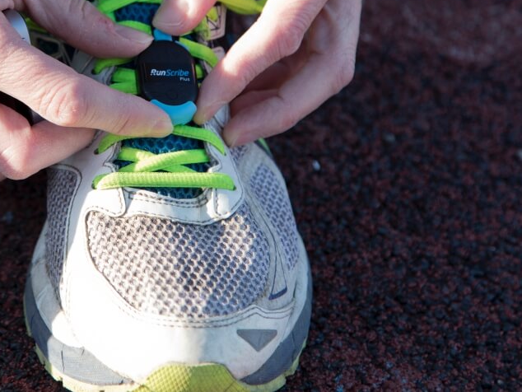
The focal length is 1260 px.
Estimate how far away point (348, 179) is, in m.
0.561
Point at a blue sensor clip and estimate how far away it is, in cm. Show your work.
Location: (169, 78)
Opposite edges: (153, 33), (184, 124)
Size in pixels = sqrt((184 - 153)^2 + (124 - 33)^2) = 96 px
True size ≈ 3.7 cm
Depth = focal length * true size / size in pixels = 1260 * 3.7 / 96 = 48.6 cm
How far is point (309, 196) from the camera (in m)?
0.552
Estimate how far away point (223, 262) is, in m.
0.461
